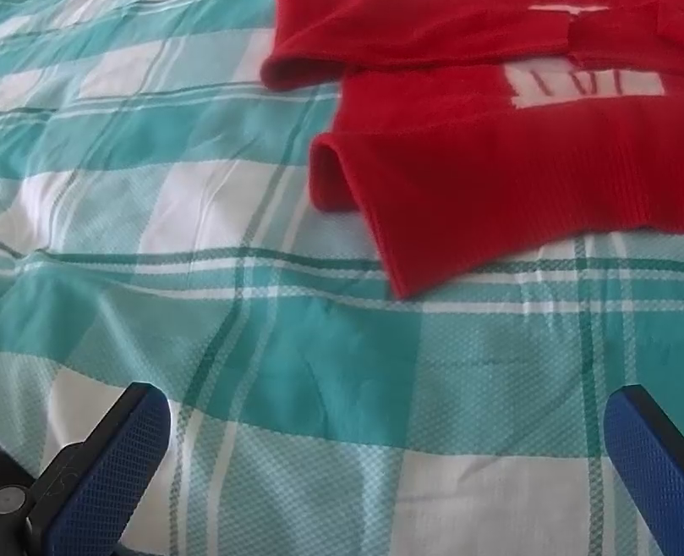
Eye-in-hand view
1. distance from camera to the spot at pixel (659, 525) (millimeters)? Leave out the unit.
74
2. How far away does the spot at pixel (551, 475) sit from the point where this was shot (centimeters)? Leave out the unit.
18.2
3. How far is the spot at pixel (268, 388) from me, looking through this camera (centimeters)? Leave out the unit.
22.4
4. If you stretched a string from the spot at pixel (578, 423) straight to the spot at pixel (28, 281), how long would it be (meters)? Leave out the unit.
0.309
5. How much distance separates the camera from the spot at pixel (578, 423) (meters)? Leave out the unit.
0.193
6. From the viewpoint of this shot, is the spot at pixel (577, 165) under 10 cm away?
no
